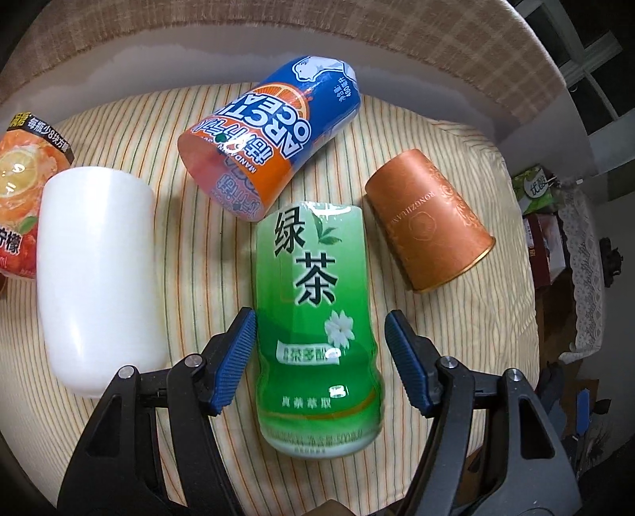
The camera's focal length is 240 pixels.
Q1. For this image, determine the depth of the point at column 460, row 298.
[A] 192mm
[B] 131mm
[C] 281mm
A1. [A] 192mm

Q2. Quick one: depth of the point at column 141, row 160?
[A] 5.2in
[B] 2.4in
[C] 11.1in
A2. [A] 5.2in

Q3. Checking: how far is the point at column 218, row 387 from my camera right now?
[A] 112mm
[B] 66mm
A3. [B] 66mm

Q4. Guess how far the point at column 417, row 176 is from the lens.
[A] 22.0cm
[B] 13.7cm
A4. [B] 13.7cm

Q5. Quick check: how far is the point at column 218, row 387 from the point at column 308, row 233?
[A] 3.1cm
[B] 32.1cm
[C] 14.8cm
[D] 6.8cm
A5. [D] 6.8cm

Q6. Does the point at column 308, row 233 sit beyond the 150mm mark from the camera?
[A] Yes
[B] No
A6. [B] No

